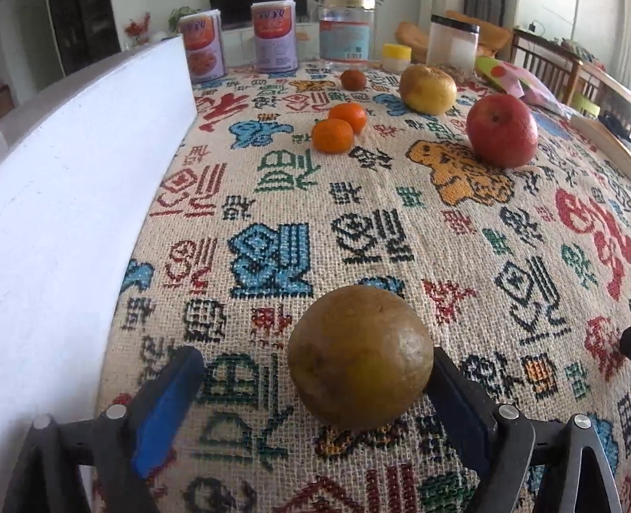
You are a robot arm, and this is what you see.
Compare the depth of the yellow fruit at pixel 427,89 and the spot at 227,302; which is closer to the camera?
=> The spot at 227,302.
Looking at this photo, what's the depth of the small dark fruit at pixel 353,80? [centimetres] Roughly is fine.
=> 31 cm.
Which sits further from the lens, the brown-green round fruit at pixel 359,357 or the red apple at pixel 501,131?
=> The red apple.
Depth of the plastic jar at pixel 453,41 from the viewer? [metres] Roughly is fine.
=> 0.35 m.
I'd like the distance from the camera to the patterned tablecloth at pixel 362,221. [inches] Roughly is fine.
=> 7 in.
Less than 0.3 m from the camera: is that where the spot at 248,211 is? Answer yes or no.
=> Yes.
